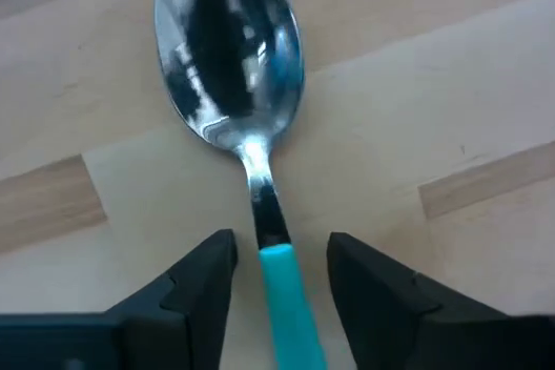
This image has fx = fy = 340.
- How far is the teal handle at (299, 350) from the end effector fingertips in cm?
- 3.2 cm
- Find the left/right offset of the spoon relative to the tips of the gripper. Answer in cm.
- 1.5 cm to the left
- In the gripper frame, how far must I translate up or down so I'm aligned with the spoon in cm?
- 6.2 cm up
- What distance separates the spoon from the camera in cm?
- 8.7 cm
